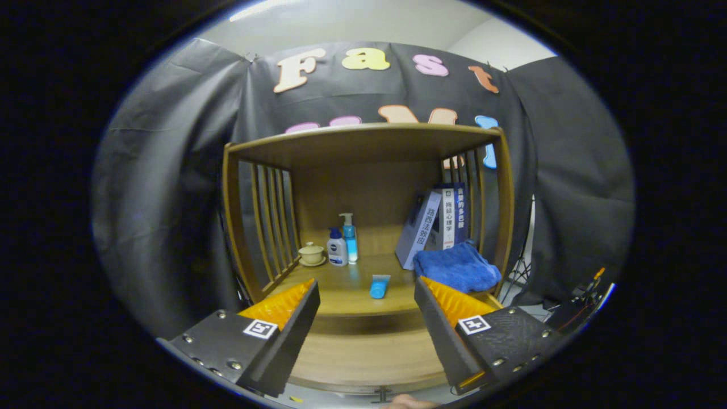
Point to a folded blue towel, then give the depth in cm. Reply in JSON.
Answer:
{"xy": [457, 266], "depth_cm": 28.7}

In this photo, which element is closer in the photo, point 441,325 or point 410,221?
point 441,325

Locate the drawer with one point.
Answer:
(369, 358)

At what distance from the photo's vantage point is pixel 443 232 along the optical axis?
441mm

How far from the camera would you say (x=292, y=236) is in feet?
1.96

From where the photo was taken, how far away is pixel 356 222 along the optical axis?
0.61 m

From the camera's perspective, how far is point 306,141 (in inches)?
11.49

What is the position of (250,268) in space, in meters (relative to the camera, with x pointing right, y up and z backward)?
(-0.227, -0.126, -0.292)

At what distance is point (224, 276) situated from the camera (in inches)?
21.94

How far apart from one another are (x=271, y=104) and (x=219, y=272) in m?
0.83

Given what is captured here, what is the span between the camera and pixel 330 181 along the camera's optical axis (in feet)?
1.97

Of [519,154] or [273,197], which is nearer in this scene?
[273,197]

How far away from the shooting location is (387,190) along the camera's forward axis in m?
0.60

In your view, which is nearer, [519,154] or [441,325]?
[441,325]

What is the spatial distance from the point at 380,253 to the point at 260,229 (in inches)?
15.23

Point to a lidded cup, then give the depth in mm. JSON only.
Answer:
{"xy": [311, 253], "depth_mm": 510}

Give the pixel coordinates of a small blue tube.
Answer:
(380, 286)

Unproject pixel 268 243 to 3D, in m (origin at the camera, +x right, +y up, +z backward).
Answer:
(-0.274, -0.101, -0.456)

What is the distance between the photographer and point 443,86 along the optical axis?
620 millimetres

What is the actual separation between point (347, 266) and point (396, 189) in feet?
1.04

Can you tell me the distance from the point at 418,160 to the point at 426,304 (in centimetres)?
55.3
